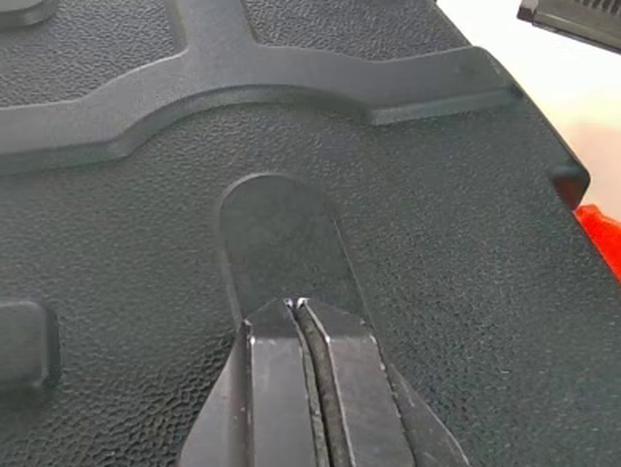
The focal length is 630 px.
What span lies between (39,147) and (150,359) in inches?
1.97

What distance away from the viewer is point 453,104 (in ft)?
0.469

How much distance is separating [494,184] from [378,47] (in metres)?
0.047

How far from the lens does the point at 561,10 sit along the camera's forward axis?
0.184 m

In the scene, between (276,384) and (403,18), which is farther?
(403,18)

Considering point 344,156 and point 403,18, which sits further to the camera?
point 403,18

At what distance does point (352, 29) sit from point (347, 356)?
0.107 m

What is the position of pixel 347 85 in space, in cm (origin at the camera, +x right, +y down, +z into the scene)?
(0.8, -3.2, 14.0)

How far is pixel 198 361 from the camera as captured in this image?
0.100m

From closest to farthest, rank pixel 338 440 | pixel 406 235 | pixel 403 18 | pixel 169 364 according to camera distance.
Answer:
1. pixel 338 440
2. pixel 169 364
3. pixel 406 235
4. pixel 403 18

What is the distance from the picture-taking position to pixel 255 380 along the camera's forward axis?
0.218 feet

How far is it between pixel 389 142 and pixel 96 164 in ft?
0.196

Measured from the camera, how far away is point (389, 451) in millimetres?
61

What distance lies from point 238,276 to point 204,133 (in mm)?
35

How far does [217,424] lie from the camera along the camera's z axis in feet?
0.210

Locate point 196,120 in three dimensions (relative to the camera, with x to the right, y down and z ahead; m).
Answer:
(-0.024, -0.023, 0.131)

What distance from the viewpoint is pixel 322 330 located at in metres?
0.081

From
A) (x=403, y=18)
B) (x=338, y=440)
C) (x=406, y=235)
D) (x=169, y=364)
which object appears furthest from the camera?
(x=403, y=18)

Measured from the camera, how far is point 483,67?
151 millimetres

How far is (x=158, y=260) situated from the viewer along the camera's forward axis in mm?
110

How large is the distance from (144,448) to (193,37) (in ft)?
0.318

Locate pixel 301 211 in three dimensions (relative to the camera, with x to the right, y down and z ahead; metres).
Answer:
(-0.002, -0.004, 0.121)

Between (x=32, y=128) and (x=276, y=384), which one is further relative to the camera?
(x=32, y=128)
